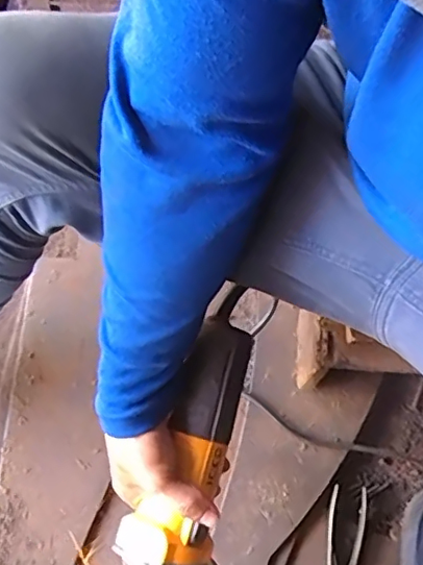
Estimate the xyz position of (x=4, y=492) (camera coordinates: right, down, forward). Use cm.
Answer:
(-23.3, 23.6, 64.6)

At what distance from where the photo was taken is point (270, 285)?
485mm

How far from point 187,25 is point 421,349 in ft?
0.869

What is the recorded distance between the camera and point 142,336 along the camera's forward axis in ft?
1.418

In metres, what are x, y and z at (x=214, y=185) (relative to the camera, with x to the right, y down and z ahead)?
(0.002, -0.062, 0.372)

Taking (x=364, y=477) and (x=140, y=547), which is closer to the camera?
(x=140, y=547)

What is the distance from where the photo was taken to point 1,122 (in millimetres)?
390

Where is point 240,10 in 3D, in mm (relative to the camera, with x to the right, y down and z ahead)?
(14, -128, 280)

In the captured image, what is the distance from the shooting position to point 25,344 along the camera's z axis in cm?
71.2

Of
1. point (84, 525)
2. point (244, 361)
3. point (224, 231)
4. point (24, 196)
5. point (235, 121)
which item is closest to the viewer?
point (235, 121)

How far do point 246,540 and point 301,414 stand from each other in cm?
15.6

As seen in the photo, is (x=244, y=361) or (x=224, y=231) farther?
(x=244, y=361)

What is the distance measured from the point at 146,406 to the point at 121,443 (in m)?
0.040

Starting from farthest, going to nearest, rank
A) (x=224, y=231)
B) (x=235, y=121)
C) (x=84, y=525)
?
(x=84, y=525) > (x=224, y=231) > (x=235, y=121)

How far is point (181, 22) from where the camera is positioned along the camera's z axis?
0.290m

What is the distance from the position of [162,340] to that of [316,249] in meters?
0.133

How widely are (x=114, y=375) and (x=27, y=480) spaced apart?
0.286 metres

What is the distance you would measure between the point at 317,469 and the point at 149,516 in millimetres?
253

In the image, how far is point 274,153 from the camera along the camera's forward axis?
1.226ft

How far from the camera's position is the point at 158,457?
0.461m

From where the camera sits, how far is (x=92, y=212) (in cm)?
45.0

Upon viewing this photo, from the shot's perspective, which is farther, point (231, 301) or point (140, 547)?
point (231, 301)

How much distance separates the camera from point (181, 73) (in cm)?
31.3
